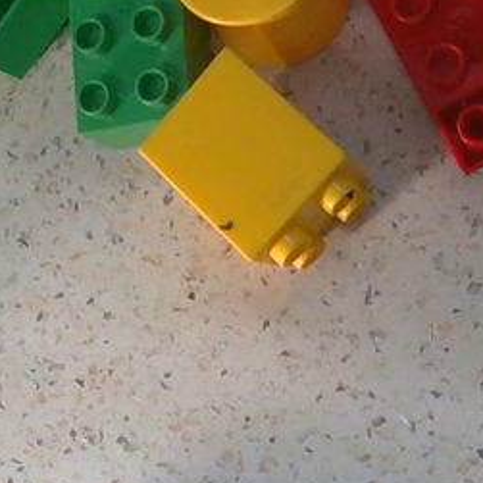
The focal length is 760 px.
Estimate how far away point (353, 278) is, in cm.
19.1
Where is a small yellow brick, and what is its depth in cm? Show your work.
Position in the image: (251, 158)
Edge pixels: (182, 98), (326, 234)
Size in pixels = √((326 - 182)² + (234 - 98)²) = 198 px
Real size ≈ 4.7 cm
Depth = focal length · real size / size in pixels = 760 · 4.7 / 198 = 18.0 cm
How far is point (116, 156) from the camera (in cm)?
20.9
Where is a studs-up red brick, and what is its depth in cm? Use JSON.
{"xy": [466, 22], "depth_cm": 17.0}
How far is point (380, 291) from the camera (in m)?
0.19
